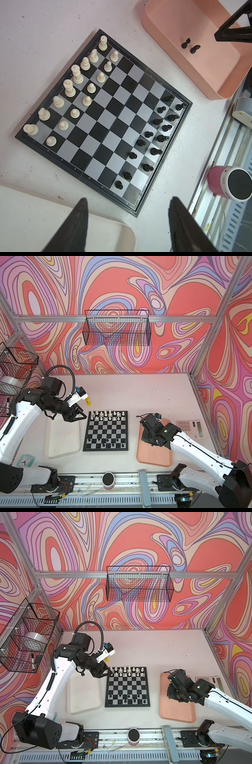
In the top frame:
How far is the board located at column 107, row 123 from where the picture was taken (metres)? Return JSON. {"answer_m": 0.312}
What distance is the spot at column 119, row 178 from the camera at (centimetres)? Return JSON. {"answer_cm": 30.9}
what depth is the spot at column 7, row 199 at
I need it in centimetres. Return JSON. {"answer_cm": 27.9}
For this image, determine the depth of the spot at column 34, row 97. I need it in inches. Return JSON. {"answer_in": 12.0}
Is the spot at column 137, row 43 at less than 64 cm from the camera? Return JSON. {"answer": true}
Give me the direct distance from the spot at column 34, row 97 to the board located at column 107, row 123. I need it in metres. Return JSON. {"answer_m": 0.145}
